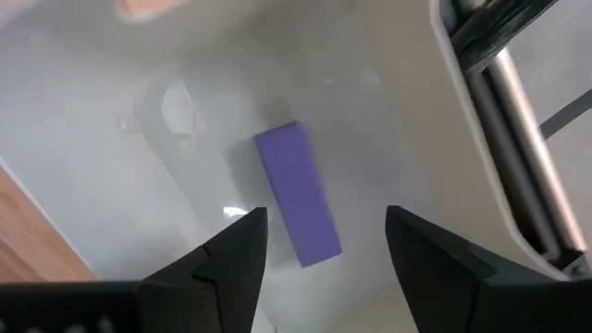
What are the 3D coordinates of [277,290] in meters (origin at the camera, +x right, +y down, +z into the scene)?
(-0.015, 0.078, 0.188)

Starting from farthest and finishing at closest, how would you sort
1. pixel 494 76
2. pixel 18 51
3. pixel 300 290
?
pixel 300 290 > pixel 494 76 > pixel 18 51

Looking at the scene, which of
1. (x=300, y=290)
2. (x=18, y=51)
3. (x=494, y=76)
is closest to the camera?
(x=18, y=51)

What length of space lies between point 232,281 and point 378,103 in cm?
13.7

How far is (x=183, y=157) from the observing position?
163mm

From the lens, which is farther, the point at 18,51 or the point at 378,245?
the point at 378,245

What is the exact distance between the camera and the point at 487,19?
0.484ft

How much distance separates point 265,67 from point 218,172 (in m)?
0.063

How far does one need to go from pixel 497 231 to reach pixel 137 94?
191mm

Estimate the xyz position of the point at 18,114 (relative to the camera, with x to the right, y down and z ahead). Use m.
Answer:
(-0.137, -0.026, 0.144)

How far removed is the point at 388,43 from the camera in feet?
0.470

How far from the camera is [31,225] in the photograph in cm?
15.3

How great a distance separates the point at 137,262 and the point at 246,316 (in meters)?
0.117

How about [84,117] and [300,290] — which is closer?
[84,117]

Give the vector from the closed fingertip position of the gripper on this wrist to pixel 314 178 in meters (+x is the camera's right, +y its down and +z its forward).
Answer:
(-0.004, -0.013, 0.050)

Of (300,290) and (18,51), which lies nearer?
(18,51)

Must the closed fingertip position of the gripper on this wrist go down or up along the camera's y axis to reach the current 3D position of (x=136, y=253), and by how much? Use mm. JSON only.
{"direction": "down", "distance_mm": 30}

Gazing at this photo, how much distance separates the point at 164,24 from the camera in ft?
0.488

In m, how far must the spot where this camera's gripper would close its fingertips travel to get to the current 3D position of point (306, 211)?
0.053

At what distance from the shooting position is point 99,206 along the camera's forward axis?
15.8 centimetres

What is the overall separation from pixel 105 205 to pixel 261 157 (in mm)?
88

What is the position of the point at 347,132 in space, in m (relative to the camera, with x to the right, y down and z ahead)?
(0.027, -0.020, 0.174)

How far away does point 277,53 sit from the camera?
0.160m

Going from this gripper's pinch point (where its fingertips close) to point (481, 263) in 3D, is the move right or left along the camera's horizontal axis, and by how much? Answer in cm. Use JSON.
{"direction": "right", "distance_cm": 2.8}

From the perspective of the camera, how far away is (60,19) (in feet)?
0.460

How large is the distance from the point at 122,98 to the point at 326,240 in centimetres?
13.0

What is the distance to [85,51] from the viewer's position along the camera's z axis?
0.144 m
